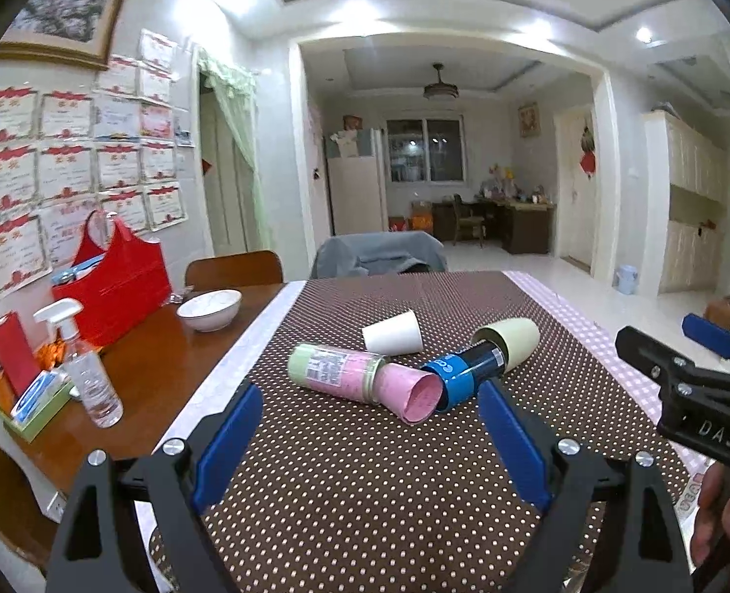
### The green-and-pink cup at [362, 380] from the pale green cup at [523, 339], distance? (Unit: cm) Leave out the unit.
24.0

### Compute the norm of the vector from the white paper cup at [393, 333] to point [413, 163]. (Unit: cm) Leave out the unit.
489.8

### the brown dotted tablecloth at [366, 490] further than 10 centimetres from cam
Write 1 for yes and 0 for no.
1

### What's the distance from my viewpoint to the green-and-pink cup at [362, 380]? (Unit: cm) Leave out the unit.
35.9

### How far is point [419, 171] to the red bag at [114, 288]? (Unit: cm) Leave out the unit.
490.6

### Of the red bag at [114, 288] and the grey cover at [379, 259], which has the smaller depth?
red bag

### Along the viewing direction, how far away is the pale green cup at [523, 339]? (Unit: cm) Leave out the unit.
39.6

